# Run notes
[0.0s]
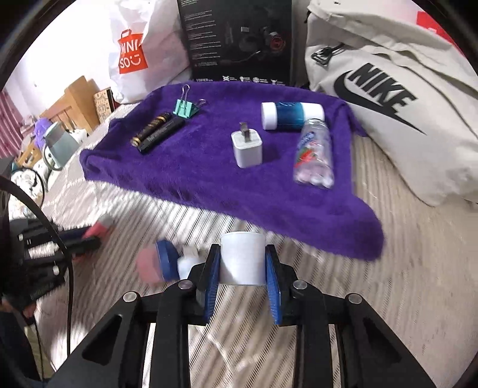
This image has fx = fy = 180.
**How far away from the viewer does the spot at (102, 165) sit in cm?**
18.3 centimetres

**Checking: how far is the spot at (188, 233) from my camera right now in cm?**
16.1 centimetres

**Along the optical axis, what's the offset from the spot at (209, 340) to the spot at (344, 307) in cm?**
-4.7 centimetres

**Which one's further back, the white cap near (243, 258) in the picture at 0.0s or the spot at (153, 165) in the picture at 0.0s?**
The spot at (153, 165) in the picture at 0.0s

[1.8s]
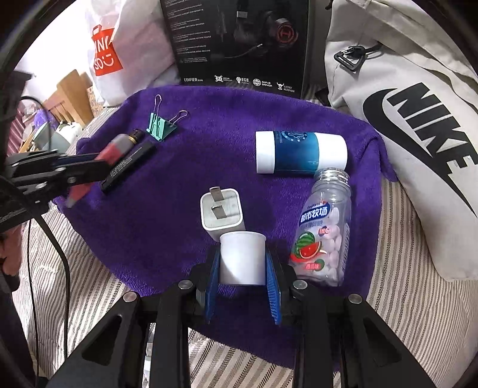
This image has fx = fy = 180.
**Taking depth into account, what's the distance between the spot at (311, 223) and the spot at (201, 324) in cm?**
8.4 centimetres

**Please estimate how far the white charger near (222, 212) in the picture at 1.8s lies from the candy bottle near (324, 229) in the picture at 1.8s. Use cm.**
6.2 centimetres

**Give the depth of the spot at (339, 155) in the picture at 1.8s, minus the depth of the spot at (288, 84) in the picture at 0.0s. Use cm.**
-15.4 centimetres

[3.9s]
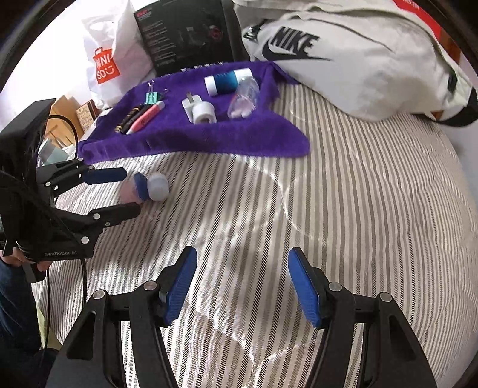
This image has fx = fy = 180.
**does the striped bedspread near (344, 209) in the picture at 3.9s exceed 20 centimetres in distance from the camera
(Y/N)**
N

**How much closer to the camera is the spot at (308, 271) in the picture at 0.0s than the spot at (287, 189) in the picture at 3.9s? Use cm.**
3.4 centimetres

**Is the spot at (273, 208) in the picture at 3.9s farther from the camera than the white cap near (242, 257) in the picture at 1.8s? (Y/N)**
Y

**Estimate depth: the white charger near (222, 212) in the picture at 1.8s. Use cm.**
11.4 centimetres

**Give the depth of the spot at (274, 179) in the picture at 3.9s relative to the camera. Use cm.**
17.5 centimetres

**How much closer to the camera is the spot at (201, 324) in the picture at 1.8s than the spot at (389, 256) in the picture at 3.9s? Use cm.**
5.5 centimetres

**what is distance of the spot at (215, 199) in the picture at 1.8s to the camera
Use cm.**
11.8 centimetres

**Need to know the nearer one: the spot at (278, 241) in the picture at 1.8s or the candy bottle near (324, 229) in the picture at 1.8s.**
The candy bottle near (324, 229) in the picture at 1.8s

